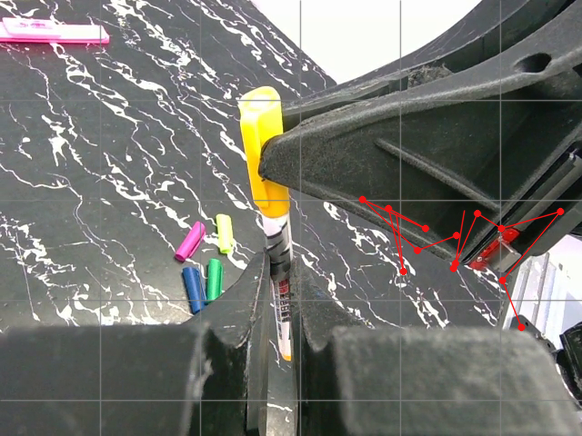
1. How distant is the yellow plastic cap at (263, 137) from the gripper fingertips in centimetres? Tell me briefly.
6.3 centimetres, roughly.
